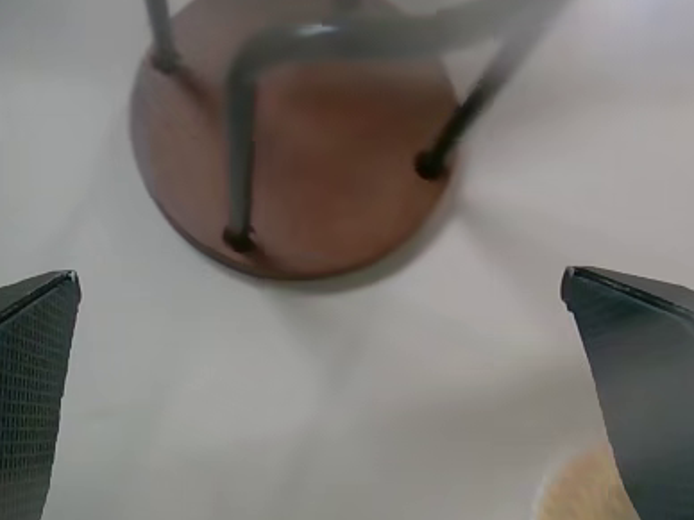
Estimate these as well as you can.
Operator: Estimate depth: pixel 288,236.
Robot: Around 21.9 cm.
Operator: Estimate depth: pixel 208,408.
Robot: Around 20.8 cm.
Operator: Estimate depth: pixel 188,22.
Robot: Around 23.0 cm.
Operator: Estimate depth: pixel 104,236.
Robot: Around 21.3 cm.
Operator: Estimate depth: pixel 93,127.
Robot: Around 22.0 cm.
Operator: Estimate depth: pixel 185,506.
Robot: Around 20.1 cm.
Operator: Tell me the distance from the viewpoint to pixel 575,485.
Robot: Around 22.1 cm.
